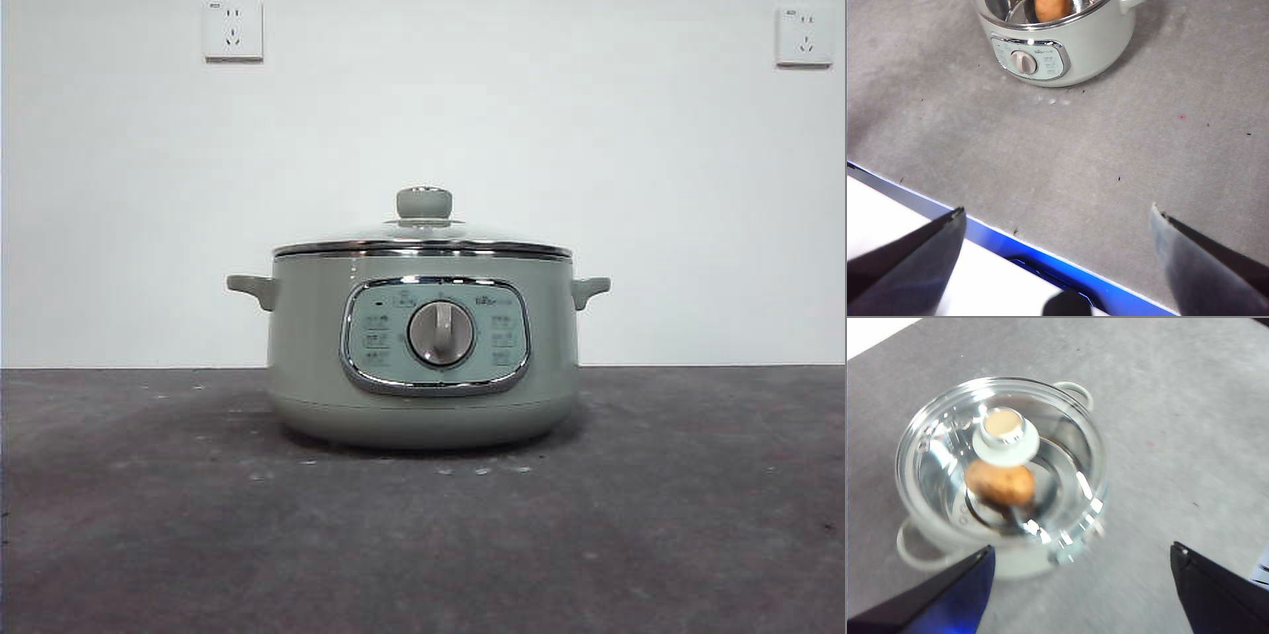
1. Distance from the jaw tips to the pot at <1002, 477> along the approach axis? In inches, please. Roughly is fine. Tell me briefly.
11in from the fingertips.
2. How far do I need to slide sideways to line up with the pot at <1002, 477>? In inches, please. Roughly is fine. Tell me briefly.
Should be 4in to the left.
